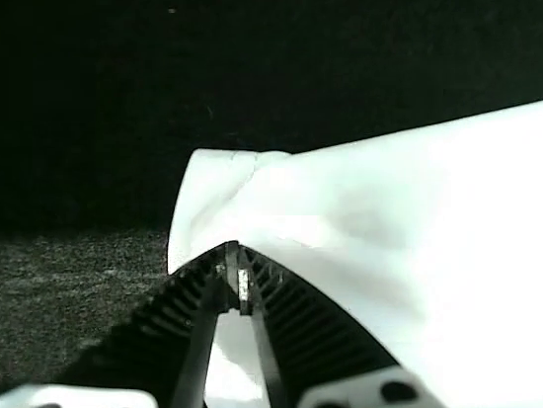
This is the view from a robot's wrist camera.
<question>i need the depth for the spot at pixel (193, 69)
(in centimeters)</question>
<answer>From the viewpoint of this photo, the spot at pixel (193, 69) is 12.3 cm away.</answer>
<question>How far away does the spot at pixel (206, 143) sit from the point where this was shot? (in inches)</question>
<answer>The distance between the lens and the spot at pixel (206, 143) is 5.3 in.</answer>
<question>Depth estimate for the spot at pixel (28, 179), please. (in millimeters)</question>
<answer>The spot at pixel (28, 179) has a depth from the camera of 137 mm.</answer>
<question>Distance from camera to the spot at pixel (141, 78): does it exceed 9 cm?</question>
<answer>Yes</answer>
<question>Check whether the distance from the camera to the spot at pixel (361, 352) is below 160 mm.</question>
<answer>Yes</answer>
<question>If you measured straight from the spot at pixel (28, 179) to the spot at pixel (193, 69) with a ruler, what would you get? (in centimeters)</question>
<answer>The actual distance between the spot at pixel (28, 179) and the spot at pixel (193, 69) is close to 6.2 cm.</answer>
